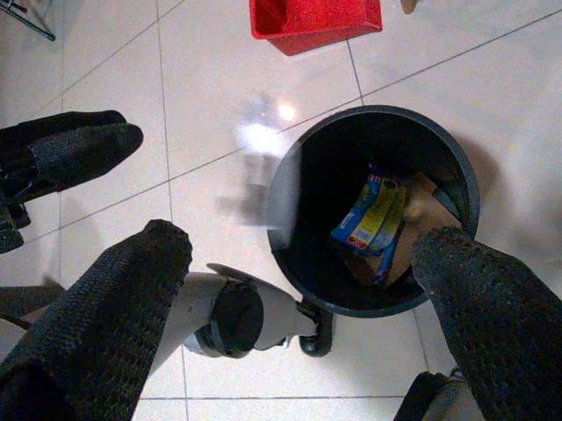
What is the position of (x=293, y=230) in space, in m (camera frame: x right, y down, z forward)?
(0.022, 0.034, 0.536)

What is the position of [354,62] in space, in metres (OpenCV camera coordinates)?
(0.151, -0.291, 0.712)

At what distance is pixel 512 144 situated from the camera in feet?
1.83

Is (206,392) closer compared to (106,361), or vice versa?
(106,361)

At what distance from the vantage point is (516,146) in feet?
1.82

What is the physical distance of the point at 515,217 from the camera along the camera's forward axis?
543mm

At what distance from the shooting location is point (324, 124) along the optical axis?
0.48 m

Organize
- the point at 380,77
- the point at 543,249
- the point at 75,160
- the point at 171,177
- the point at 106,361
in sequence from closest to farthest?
the point at 106,361, the point at 75,160, the point at 543,249, the point at 380,77, the point at 171,177

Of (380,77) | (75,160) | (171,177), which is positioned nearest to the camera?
(75,160)

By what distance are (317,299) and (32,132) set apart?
0.34 metres

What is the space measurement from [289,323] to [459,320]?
18.24 inches

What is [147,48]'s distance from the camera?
42.38 inches

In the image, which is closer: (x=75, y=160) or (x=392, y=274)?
(x=75, y=160)

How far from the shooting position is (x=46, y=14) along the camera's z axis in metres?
1.48

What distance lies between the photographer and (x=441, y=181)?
562mm

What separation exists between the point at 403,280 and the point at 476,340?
53.3 cm

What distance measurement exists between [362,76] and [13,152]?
642mm

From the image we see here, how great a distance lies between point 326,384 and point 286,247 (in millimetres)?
323

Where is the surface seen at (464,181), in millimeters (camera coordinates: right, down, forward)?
(210, -29, 402)

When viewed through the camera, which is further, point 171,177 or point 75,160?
point 171,177

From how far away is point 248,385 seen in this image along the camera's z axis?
0.75 m

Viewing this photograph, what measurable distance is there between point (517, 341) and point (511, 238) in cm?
57.3

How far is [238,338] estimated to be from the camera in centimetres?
36.9
